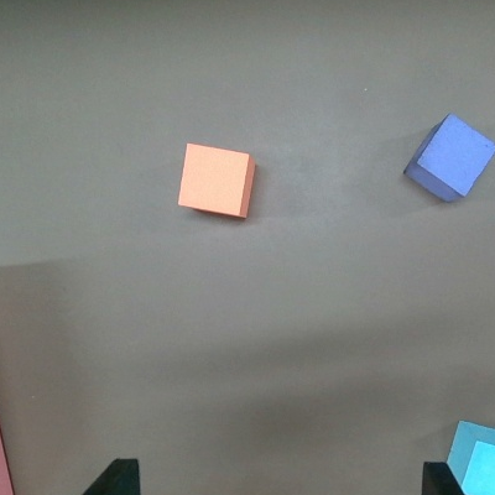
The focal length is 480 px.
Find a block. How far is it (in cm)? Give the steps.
Pixel: (456, 152)
Edge pixels: (429, 191), (472, 127)
Size in pixels = √((472 − 429)² + (191 − 127)²) = 77 px
Actual size ≈ 7.4 cm
Depth = focal length × actual size / size in pixels = 480 × 7.4 / 77 = 46.1 cm
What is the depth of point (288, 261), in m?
0.527
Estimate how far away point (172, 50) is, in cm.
50.1
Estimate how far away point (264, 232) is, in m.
0.522
